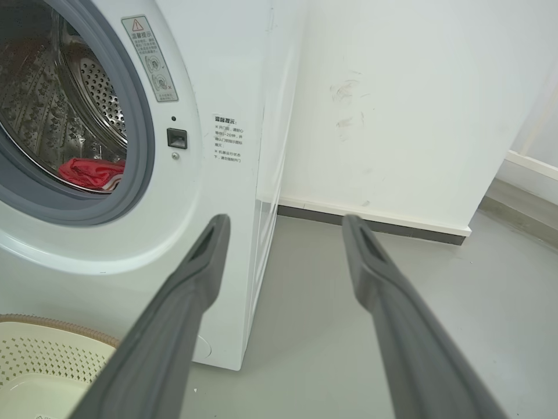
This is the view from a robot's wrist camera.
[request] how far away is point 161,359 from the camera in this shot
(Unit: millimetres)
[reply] About 62 mm.
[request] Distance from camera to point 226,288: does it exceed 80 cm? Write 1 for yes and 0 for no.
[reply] 0
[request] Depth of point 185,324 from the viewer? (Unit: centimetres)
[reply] About 7.2 cm.
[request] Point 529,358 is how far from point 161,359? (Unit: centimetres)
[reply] About 95.0 cm.
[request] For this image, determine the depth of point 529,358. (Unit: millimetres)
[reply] About 677 mm.
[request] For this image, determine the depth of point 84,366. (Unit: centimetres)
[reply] About 50.3 cm.
